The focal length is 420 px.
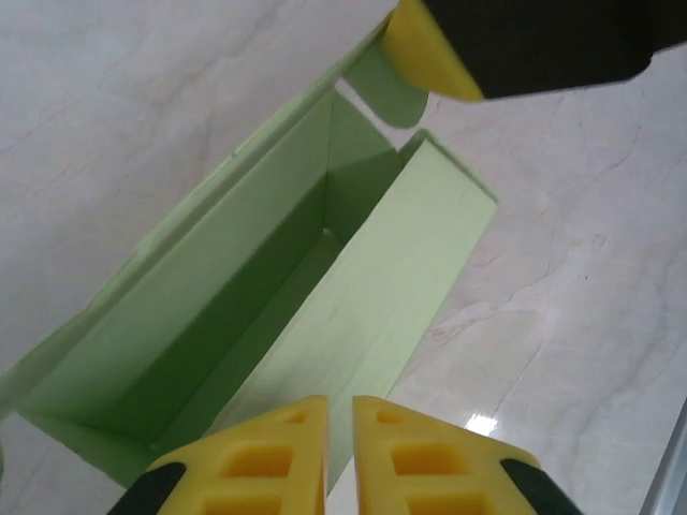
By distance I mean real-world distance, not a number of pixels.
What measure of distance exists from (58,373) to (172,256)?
4.2 centimetres

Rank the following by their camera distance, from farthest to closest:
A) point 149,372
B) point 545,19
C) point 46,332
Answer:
point 46,332 → point 149,372 → point 545,19

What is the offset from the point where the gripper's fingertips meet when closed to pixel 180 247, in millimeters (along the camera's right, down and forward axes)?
(-48, -39, 33)

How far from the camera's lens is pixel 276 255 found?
0.20 m

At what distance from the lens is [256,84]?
10.97 inches

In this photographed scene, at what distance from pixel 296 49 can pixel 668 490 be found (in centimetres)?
35.4

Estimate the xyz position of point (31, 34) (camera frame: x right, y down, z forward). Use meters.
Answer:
(-0.188, -0.137, 0.256)

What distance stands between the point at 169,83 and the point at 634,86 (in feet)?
1.26

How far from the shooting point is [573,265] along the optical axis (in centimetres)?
27.8

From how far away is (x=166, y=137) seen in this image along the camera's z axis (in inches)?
9.82

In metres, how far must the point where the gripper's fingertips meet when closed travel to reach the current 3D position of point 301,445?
0.03

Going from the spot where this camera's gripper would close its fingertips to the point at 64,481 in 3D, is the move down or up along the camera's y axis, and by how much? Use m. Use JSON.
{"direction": "down", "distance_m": 0.059}

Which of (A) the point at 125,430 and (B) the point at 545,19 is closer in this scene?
(B) the point at 545,19

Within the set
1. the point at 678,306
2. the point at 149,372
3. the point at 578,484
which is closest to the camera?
the point at 149,372

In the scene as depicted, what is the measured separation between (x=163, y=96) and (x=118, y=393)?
19.3 cm

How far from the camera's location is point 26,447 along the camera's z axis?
17.9 cm

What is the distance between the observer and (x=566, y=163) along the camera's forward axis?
31.3 centimetres

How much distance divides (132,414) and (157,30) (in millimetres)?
247

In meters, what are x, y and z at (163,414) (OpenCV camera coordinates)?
(-0.074, 0.067, 0.179)

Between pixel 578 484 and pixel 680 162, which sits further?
pixel 680 162

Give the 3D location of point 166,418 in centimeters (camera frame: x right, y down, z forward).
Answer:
(-7.5, 7.0, 18.3)

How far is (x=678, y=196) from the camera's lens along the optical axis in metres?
0.33

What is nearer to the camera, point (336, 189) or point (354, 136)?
point (354, 136)

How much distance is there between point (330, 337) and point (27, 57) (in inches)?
10.62

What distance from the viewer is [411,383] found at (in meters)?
0.23

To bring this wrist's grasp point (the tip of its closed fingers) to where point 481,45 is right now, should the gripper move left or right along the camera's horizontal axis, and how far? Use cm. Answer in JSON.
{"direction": "right", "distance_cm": 3.3}

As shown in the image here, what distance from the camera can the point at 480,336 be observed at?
0.24 meters
